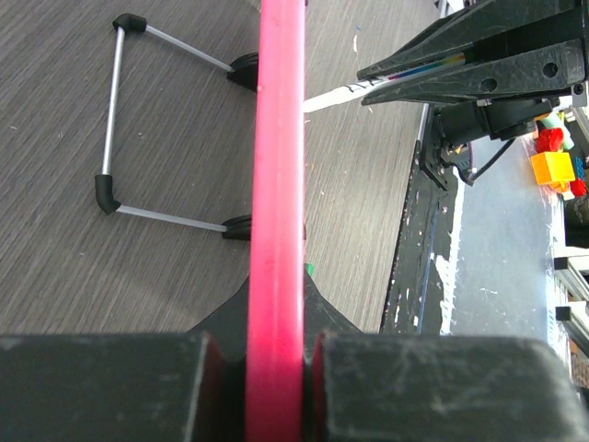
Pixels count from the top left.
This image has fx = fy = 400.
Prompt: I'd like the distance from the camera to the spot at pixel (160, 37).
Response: 31.7 centimetres

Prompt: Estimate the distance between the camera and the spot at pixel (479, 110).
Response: 55.2 centimetres

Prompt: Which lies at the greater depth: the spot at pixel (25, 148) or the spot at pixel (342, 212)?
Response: The spot at pixel (342, 212)

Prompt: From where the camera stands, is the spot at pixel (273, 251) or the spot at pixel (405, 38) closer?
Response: The spot at pixel (273, 251)

